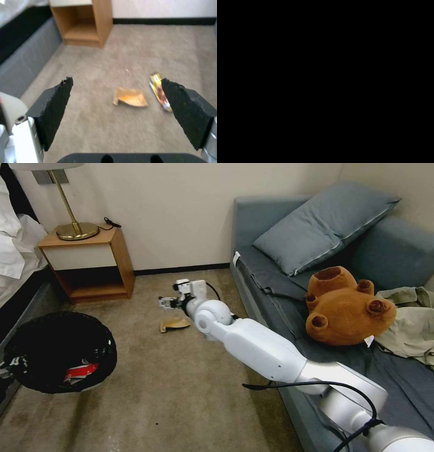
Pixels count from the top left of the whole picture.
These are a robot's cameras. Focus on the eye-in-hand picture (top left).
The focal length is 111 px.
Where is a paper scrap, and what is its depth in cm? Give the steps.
Location: (130, 97)
Edge pixels: (114, 95), (145, 98)
Apparent span = sqrt((145 - 114)^2 + (98 - 95)^2) = 31 px
True span: about 16.2 cm
Depth = focal length * true span / apparent span = 111 * 16.2 / 31 = 58.0 cm
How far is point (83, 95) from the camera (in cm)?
70.3
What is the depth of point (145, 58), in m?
0.788
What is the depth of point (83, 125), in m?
0.591
